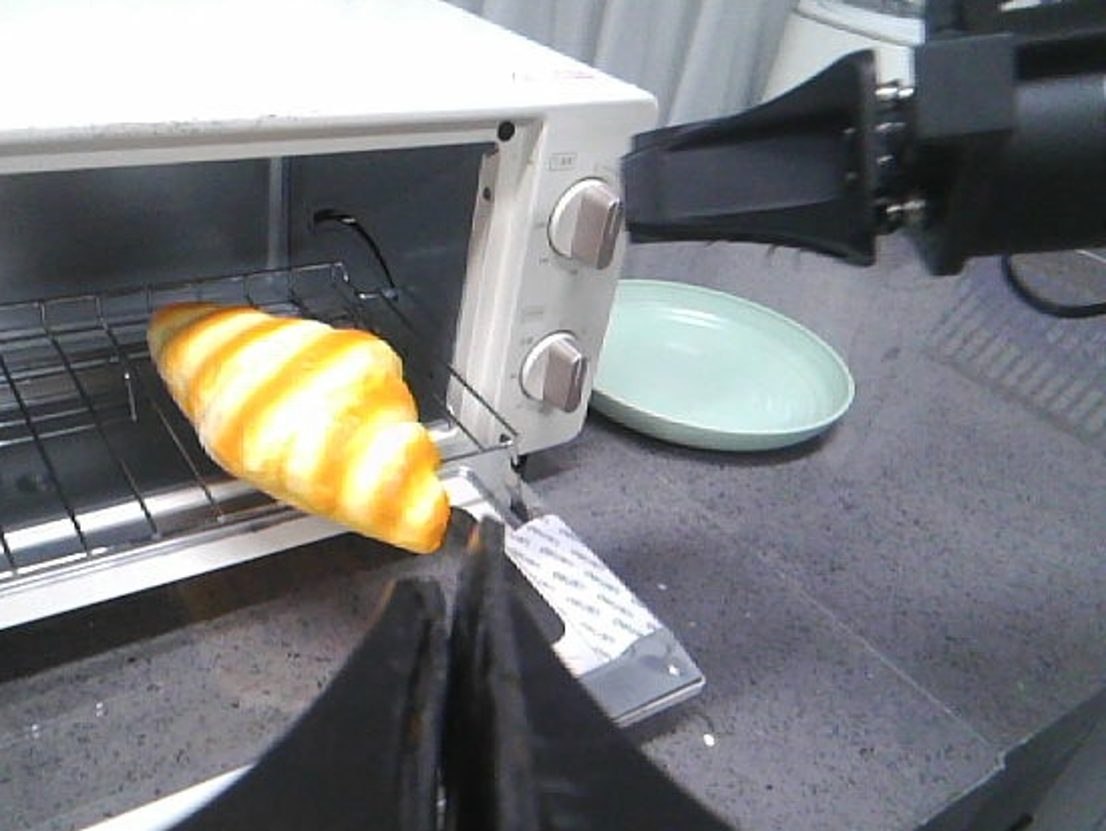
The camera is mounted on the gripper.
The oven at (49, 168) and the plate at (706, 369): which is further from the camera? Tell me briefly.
The plate.

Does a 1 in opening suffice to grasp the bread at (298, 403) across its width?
No.

